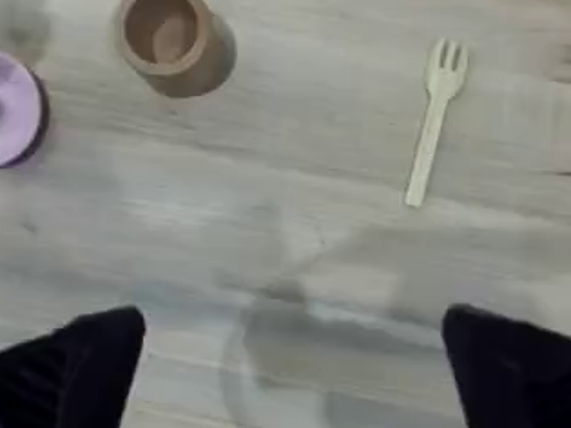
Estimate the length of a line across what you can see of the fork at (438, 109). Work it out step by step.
True size ≈ 11.4 cm
Endpoints: (419, 207), (452, 40)
Size in pixels = √((452 − 419)² + (207 − 40)²) = 170 px
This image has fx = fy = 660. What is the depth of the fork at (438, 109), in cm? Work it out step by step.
Depth = focal length × true size / size in pixels = 660 × 11.4 / 170 = 44.3 cm
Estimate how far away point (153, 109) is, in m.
0.45
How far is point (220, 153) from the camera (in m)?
0.45
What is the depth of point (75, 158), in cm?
45.6
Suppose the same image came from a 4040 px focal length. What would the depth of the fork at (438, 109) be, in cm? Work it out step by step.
Depth = focal length × true size / size in pixels = 4040 × 11.4 / 170 = 270.9 cm
